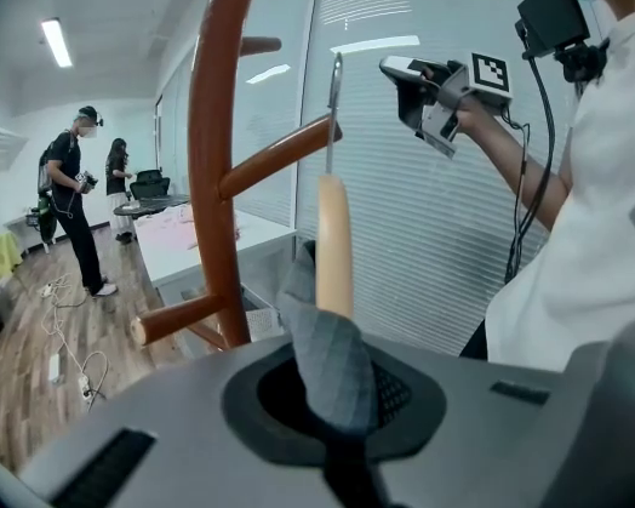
- Report the depth value at the spot seen at [282, 153]. Answer in a sentence.
- The spot seen at [282, 153] is at a depth of 10.0cm.
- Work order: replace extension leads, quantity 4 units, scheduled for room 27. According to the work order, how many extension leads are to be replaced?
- 4 units
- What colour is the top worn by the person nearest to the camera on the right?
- The top is white.
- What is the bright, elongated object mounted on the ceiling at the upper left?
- A ceiling light
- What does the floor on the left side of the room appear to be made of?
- Wood or wood-effect planks
